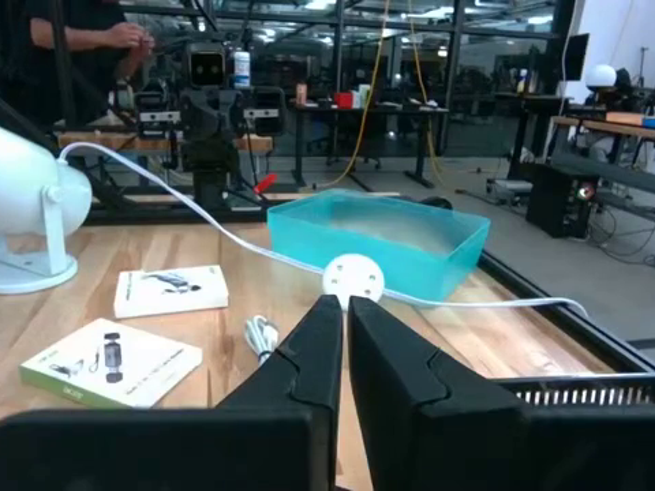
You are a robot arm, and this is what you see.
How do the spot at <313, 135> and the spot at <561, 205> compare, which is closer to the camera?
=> the spot at <561, 205>
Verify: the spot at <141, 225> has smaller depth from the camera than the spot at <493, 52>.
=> yes
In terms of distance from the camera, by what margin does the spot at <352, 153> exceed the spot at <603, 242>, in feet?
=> 4.4 feet
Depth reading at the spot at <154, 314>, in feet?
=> 1.5 feet
